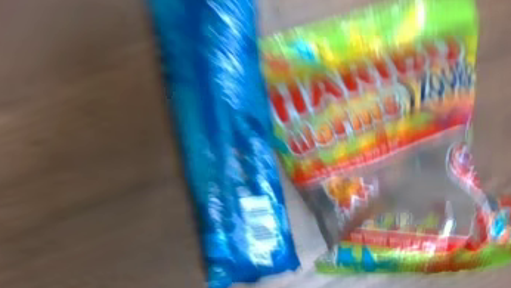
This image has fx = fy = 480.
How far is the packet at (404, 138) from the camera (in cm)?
26.7
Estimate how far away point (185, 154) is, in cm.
27.3
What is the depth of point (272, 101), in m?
0.27
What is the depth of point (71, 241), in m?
0.31
